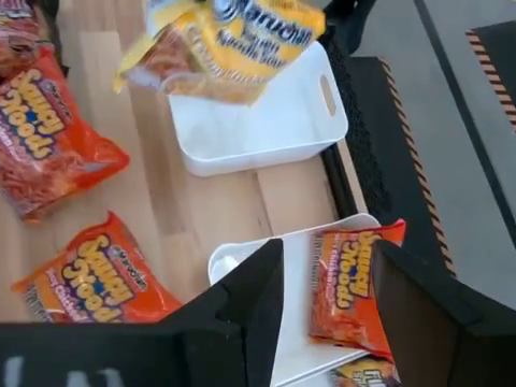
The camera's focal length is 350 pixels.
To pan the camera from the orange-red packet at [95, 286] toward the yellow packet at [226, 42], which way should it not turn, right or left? Left.
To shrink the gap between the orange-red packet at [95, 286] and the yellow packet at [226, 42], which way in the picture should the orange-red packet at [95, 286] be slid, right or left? Right.
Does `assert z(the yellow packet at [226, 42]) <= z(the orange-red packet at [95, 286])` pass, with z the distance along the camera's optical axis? Yes.
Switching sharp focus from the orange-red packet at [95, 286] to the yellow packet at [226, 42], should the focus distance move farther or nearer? Nearer.
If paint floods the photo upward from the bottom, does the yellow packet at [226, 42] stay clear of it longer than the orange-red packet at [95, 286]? Yes.
